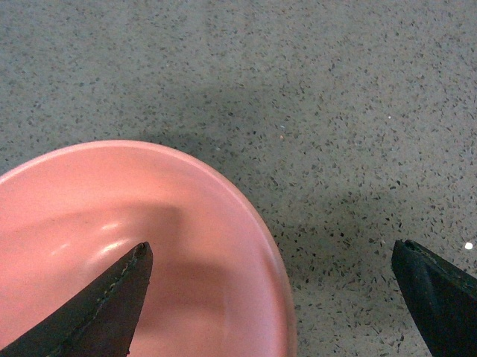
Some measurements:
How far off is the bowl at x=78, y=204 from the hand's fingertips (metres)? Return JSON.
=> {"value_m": 0.092}
